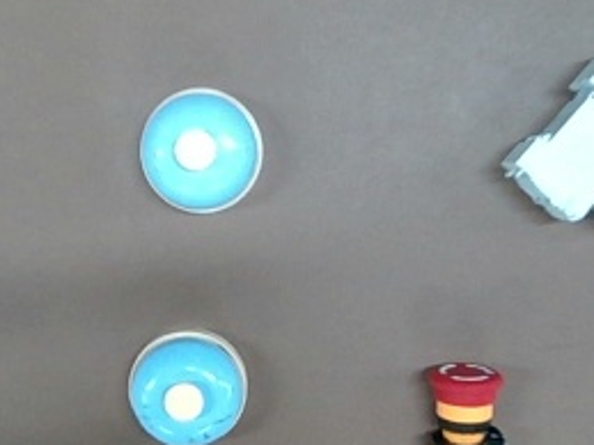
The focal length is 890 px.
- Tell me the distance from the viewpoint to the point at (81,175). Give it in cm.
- Roughly 47.7 cm from the viewpoint.
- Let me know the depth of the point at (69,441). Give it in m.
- The point at (69,441) sits about 0.484 m away.
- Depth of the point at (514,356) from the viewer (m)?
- 0.483 m.
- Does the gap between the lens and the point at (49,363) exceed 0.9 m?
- nope
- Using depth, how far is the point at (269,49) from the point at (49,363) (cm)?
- I get 20.8 cm.
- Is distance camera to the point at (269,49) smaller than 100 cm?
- yep
